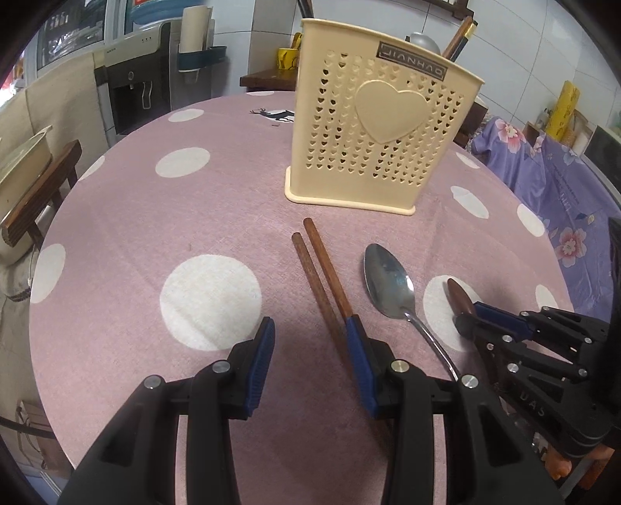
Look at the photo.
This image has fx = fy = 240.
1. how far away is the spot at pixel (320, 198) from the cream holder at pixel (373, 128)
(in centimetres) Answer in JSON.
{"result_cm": 8.0}
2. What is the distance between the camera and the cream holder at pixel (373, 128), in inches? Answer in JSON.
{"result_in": 5.9}
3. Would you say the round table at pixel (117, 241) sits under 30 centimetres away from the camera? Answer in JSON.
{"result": true}
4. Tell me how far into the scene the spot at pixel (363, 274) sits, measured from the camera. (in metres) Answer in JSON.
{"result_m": 0.171}
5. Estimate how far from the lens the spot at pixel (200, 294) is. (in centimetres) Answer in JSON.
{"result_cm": 14.2}
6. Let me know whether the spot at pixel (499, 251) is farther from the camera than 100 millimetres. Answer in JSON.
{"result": true}
